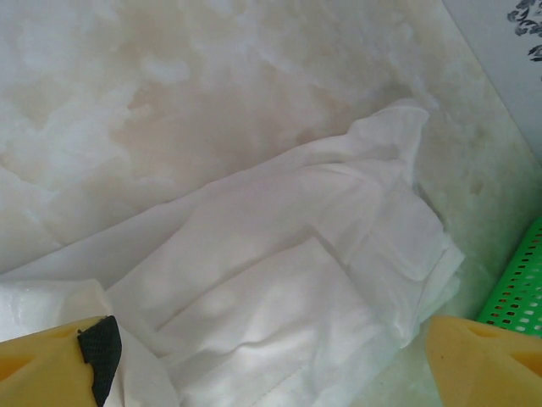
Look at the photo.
* **excess range of the spot at (x=455, y=113) relative to the spot at (x=164, y=200):** 9.3 centimetres
* **the spot at (x=55, y=88) depth:** 16.3 centimetres
* **the spot at (x=455, y=113) ↔ the spot at (x=55, y=88) distance:** 28.5 centimetres
* **sensor-to-spot at (x=223, y=300) distance:** 18.7 centimetres
* **the spot at (x=365, y=152) z-depth:** 23.9 centimetres
* **closest to lens, the spot at (x=42, y=218) or the spot at (x=263, y=72):** The spot at (x=42, y=218)
